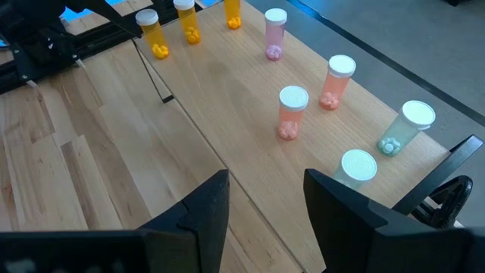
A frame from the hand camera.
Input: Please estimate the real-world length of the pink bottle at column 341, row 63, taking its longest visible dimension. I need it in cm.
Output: 6.4cm end to end.
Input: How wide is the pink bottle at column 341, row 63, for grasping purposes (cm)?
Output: I'd say 2.3cm.
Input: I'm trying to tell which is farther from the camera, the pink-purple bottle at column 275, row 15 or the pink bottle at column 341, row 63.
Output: Probably the pink-purple bottle.
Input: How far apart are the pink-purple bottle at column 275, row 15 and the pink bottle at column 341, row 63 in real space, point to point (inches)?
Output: Around 4.1in, point to point.
